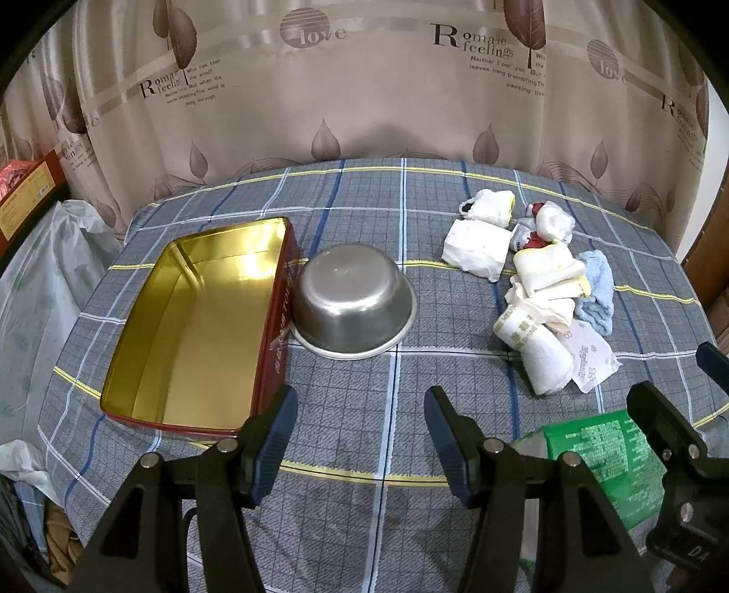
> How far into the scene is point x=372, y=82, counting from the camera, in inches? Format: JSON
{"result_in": 12.8}
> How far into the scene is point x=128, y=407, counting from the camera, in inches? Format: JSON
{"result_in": 7.9}
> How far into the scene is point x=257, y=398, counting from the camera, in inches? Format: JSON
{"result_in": 6.7}
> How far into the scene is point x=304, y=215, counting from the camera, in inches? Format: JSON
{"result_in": 14.6}
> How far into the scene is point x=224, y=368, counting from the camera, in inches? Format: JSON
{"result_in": 9.3}
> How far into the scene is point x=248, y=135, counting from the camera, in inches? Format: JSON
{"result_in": 16.0}
